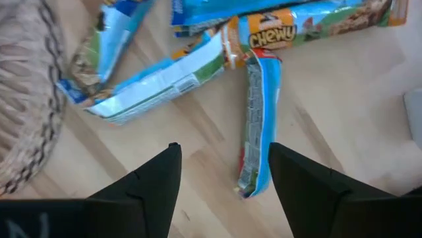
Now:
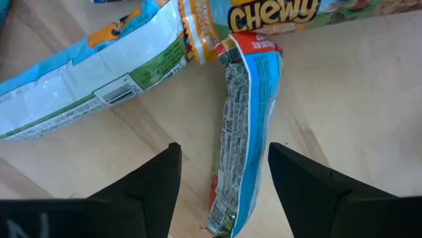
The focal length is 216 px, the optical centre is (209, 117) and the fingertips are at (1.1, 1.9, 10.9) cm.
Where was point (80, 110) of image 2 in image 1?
[164, 95]
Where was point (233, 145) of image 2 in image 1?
[255, 116]
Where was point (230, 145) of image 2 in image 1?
[253, 117]
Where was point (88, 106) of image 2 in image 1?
[168, 93]
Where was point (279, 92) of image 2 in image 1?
[282, 84]
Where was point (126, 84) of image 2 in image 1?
[191, 79]
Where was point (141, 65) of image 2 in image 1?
[200, 67]
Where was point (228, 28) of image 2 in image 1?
[248, 45]
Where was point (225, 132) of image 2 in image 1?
[249, 109]
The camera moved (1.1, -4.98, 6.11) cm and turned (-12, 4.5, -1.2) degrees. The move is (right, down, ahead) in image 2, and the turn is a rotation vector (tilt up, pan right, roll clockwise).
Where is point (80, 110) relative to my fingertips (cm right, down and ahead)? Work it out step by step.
In image 1: (164, 95)
Lens distortion: small
Corrected for the turn = (164, 95) rotated by (12, -4.5, 1.2) degrees = (144, 45)
Parallax in y = 45 - 110 = -65 px
Pixels from centre = 45 - 117 = -72 px
Depth = (focal length * move down - pixels from centre * move ahead) / parallax = (216 * (-4.98) - (-72) * 6.11) / (-65) = (-1075.68 - (-439.92)) / (-65) = -635.76 / (-65) = 9.8 cm
Right of the camera = (x - centre x) * depth / focal length = (80 - 209) * 9.8 / 216 = -5.9 cm
Down from the camera = (y - centre y) * depth / focal length = (110 - 117) * 9.8 / 216 = -0.3 cm
From the fingertips = (right, down, depth) - fingertips = (-5.9, -0.3, 9.8) - (1.1, 1.9, 10.9) = (-7.0, -2.2, -1.1) cm
Between the fingers? no
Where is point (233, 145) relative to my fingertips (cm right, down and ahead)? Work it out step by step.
In image 1: (255, 116)
Lens distortion: small
Corrected for the turn = (255, 116) rotated by (12, -4.5, 1.2) degrees = (239, 71)
Parallax in y = 71 - 145 = -74 px
Pixels from centre = 71 - 117 = -46 px
Depth = (focal length * move down - pixels from centre * move ahead) / parallax = (216 * (-4.98) - (-46) * 6.11) / (-74) = (-1075.68 - (-281.06)) / (-74) = -794.62 / (-74) = 10.7 cm
Right of the camera = (x - centre x) * depth / focal length = (233 - 209) * 10.7 / 216 = 1.2 cm
Down from the camera = (y - centre y) * depth / focal length = (145 - 117) * 10.7 / 216 = 1.4 cm
From the fingertips = (right, down, depth) - fingertips = (1.2, 1.4, 10.7) - (1.1, 1.9, 10.9) = (0.1, -0.5, -0.2) cm
Between the fingers? yes
